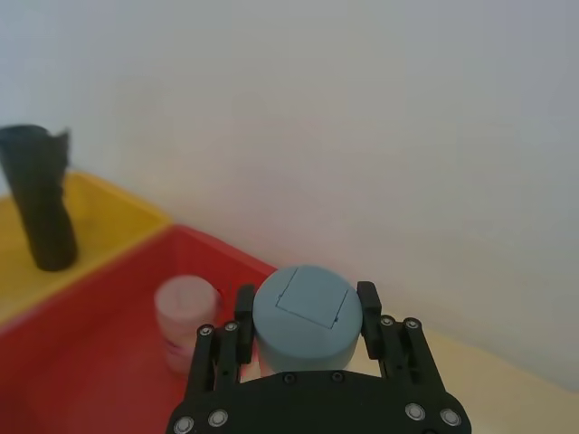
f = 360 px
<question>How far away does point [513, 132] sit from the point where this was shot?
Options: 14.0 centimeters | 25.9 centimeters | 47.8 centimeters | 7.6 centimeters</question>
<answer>25.9 centimeters</answer>
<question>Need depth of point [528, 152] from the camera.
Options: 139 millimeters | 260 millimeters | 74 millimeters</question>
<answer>260 millimeters</answer>
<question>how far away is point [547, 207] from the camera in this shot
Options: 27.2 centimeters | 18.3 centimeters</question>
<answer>27.2 centimeters</answer>
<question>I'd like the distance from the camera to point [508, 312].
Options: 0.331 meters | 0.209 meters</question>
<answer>0.331 meters</answer>
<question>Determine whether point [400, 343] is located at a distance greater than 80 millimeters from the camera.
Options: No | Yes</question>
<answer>Yes</answer>
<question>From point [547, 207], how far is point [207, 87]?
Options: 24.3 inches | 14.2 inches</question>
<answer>14.2 inches</answer>
